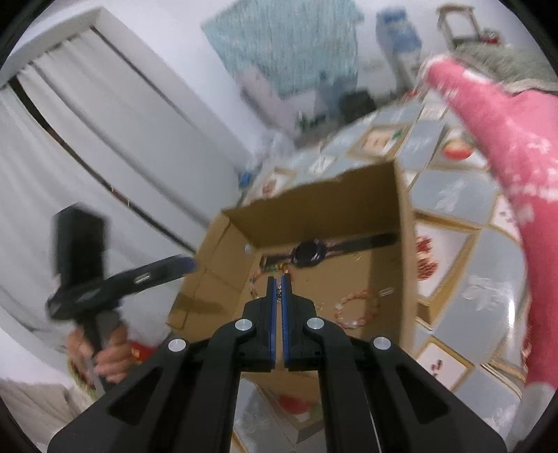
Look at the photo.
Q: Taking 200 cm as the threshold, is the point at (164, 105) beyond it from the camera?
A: No
